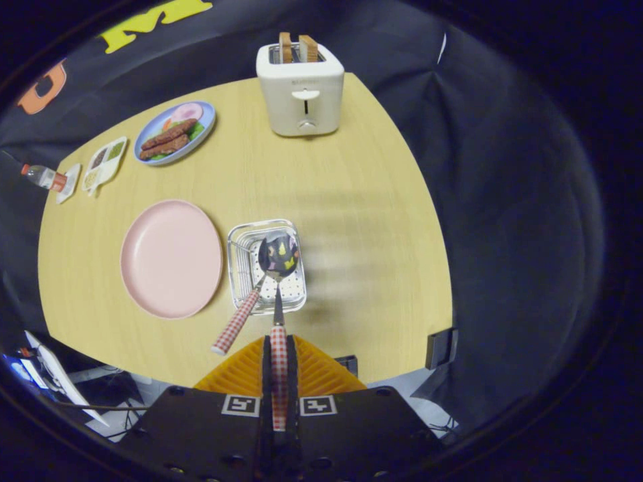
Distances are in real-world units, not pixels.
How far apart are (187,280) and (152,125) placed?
443mm

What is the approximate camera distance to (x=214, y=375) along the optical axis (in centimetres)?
7.5

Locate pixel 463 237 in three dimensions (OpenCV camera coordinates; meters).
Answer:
(0.333, -0.010, 0.421)

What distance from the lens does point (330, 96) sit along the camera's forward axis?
0.813ft

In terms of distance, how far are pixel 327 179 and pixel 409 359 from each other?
1.200 ft

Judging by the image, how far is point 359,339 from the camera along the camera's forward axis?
0.281 metres

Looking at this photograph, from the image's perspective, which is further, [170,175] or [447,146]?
[447,146]

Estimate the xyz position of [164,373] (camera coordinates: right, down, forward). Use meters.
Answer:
(-0.267, 0.276, 0.232)

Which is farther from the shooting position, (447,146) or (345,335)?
(447,146)

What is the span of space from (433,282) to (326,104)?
357 mm

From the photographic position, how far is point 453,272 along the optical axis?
404 millimetres

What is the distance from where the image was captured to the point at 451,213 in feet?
1.603

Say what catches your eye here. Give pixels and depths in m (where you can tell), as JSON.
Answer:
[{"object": "wire cutlery holder", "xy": [255, 226]}, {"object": "pink plate", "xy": [171, 258], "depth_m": 0.284}, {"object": "small white divided tray", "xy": [104, 162]}, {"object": "spoon", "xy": [278, 256], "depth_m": 0.177}, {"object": "black clamp", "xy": [441, 348], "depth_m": 0.267}, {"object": "fork", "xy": [236, 323]}]

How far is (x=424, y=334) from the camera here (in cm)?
28.9

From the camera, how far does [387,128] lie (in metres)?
0.392

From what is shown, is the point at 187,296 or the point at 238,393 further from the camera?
the point at 187,296

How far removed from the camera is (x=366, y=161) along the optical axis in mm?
360

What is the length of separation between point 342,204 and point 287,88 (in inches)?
8.62
